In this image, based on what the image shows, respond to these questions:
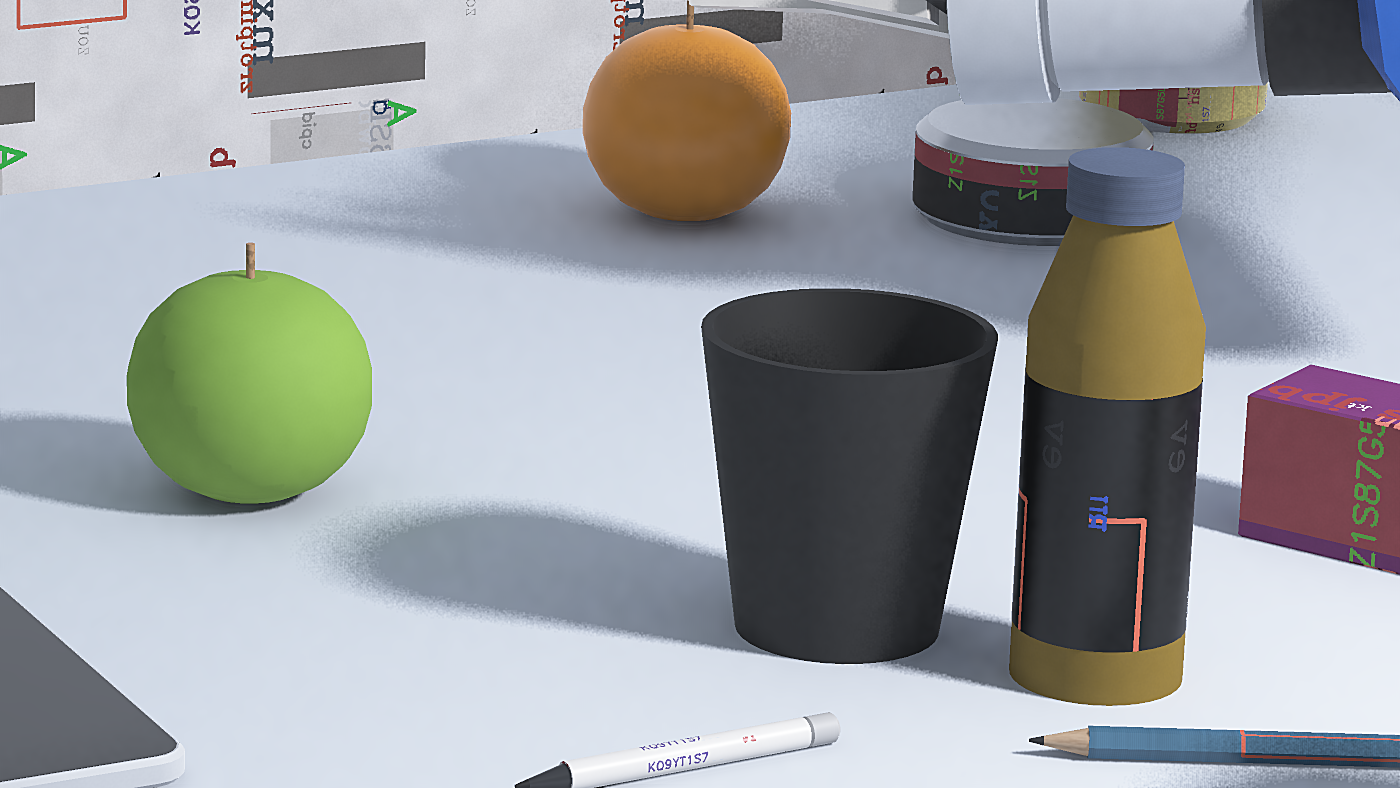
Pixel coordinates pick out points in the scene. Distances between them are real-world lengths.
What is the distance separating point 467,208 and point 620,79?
0.08 metres

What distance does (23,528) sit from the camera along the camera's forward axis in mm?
1367

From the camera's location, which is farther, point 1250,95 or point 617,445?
point 1250,95

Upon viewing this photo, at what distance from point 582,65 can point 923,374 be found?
87.0 cm

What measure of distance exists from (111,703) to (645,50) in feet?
1.70

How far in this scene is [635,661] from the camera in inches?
50.42

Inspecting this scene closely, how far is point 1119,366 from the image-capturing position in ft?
4.04

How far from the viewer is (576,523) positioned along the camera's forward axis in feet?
4.55

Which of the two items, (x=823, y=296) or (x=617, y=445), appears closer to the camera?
(x=823, y=296)

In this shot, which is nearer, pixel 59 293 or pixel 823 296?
pixel 823 296

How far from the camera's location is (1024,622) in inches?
49.88

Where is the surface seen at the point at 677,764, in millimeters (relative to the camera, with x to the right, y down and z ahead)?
(-6, 93, 1202)

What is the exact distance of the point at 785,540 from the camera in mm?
1272

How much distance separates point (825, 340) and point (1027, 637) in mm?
109

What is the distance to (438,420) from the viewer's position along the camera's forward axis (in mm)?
1474

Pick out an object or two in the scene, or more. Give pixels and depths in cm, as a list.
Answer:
- can (1010, 165): 167.4 cm
- bottle (1109, 442): 123.8 cm

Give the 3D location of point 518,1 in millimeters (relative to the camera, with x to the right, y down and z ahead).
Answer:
(-79, -170, 2077)

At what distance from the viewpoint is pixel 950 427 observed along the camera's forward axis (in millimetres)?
1266
